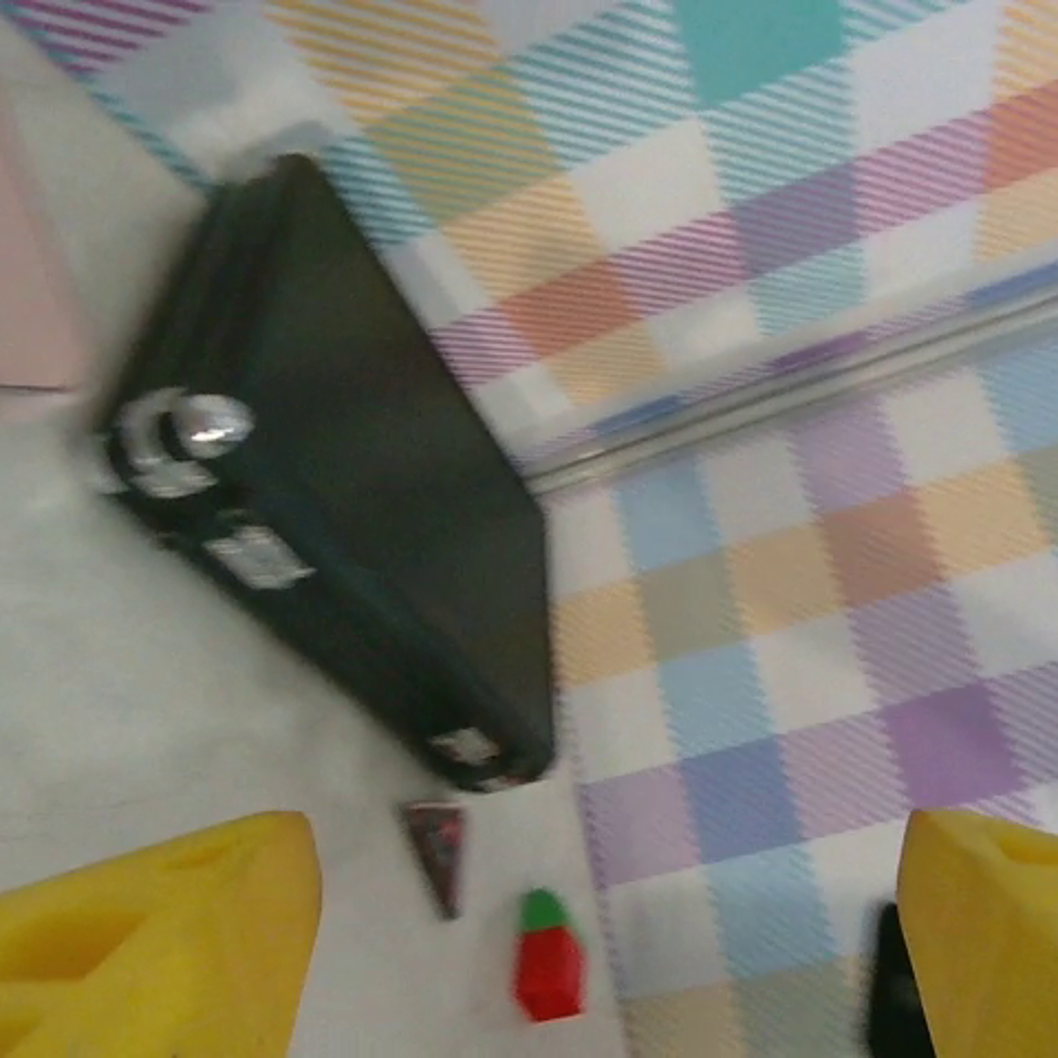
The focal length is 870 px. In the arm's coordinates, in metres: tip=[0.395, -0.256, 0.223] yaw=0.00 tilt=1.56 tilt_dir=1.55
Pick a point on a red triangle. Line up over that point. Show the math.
Red triangle: at (433, 825)
Going straight down, the gripper lands: left of the picture
Gap right in the picture ≈ 0.220 m
Gap up in the picture ≈ 0.266 m
Picture right, in the arm's axes = (cos(yaw), sin(yaw)) = (cos(0.00), sin(0.00)) = (1.000, 0.000)
Picture up, in the arm's axes = (-sin(yaw), cos(yaw)) = (0.000, 1.000)
Move = gap right · picture right + gap up · picture up = 0.220 · (1.000, 0.000) + 0.266 · (0.000, 1.000) = (0.220, 0.266) m
Goal = tip + move = (0.395, -0.256) + (0.220, 0.266) = (0.615, 0.010) m
Distance to move = √(0.220² + 0.266²) = 0.345 m
Lined up already (within 0.02 m)? 0.345 ≥ 0.02, so no
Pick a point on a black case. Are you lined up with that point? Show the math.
Black case: at (287, 430)
Going straight down, the gripper lands: left of the picture
Gap right in the picture ≈ -0.006 m (measured parallel to the ground, though from here the point appears right of the landing spot)
Gap up in the picture ≈ 0.234 m
Picture right, in the arm's axes = (cos(yaw), sin(yaw)) = (cos(0.00), sin(0.00)) = (1.000, 0.000)
Picture up, in the arm's axes = (-sin(yaw), cos(yaw)) = (0.000, 1.000)
Move = gap right · picture right + gap up · picture up = -0.006 · (1.000, 0.000) + 0.234 · (0.000, 1.000) = (-0.006, 0.234) m
Goal = tip + move = (0.395, -0.256) + (-0.006, 0.234) = (0.389, -0.022) m
Distance to move = √((-0.006)² + 0.234²) = 0.234 m
Lined up (within 0.02 m)? 0.234 ≥ 0.02, so no
